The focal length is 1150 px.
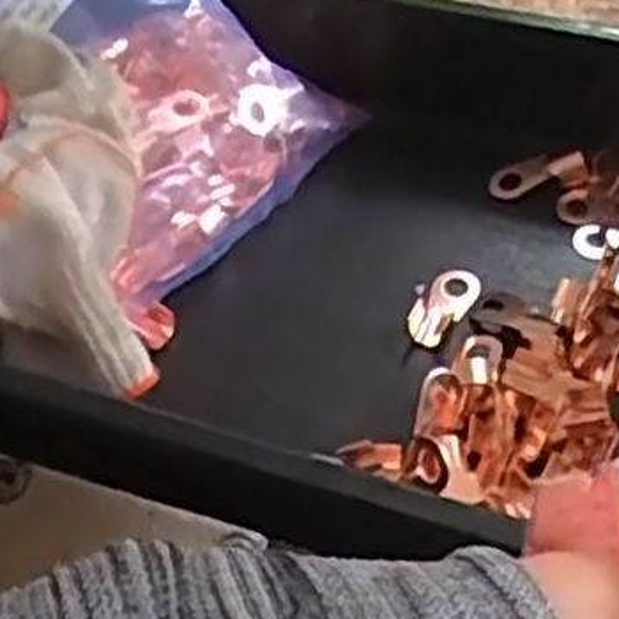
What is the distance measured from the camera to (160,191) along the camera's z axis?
451 mm

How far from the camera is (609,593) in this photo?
0.794 feet

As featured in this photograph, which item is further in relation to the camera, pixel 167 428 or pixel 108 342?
pixel 108 342

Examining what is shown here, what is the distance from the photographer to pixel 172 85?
500 mm

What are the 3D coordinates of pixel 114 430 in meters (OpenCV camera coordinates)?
(-0.060, 0.037, 0.364)

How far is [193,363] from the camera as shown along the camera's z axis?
0.454 metres

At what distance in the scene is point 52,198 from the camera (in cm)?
39.0

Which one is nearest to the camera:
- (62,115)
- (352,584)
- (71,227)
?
(352,584)

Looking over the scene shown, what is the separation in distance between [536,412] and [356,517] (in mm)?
97

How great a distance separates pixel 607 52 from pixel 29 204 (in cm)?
24.2

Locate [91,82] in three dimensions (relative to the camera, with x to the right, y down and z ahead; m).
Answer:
(-0.085, -0.088, 0.446)

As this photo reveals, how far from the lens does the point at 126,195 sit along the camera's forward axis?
42.4cm

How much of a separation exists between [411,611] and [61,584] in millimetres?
65

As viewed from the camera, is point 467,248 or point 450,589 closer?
point 450,589

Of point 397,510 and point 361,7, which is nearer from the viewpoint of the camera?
point 397,510

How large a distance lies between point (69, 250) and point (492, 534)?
0.557 feet

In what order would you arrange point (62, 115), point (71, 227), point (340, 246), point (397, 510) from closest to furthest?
1. point (397, 510)
2. point (71, 227)
3. point (62, 115)
4. point (340, 246)

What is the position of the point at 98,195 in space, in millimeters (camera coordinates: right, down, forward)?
(-75, -41, 411)

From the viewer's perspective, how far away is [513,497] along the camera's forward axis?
38.8 cm

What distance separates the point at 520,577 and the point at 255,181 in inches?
11.29

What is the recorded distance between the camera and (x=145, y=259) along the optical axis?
45.9 cm

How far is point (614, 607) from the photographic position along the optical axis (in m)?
0.241

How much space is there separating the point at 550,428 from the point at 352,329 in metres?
0.096
